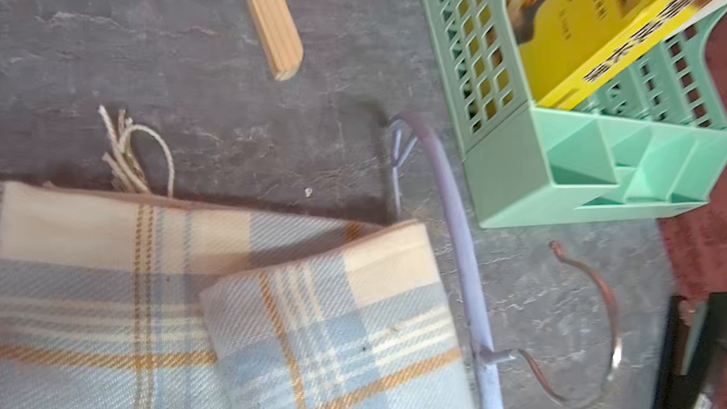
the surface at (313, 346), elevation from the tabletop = 2.1 in
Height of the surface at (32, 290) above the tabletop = 1.1 in
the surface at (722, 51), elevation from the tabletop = 4.0 in
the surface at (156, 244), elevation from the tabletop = 1.1 in
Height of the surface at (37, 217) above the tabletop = 1.1 in
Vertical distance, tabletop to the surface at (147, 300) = 1.0 in
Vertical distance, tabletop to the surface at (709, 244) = 0.8 in
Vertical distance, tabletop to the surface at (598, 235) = 0.0 in
